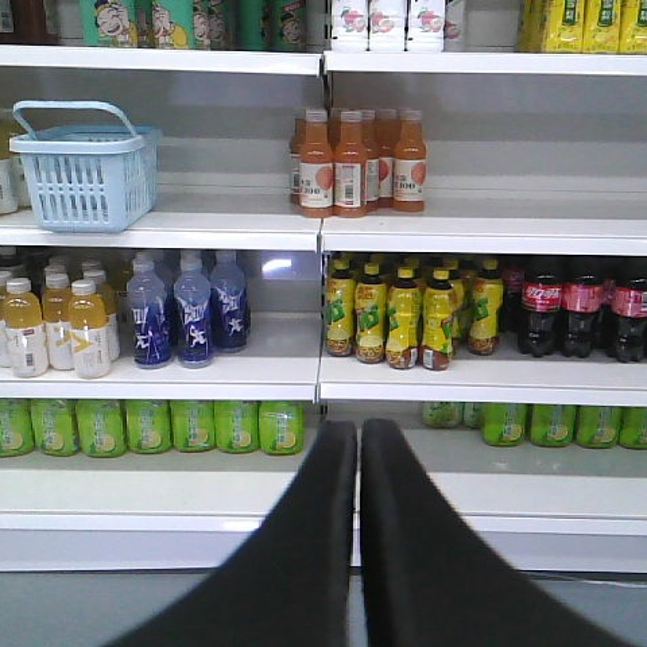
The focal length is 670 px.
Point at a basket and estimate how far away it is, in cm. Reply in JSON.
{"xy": [89, 174], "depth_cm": 109.6}
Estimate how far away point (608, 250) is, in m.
1.190
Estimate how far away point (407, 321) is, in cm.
129.6
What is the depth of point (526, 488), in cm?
139.3
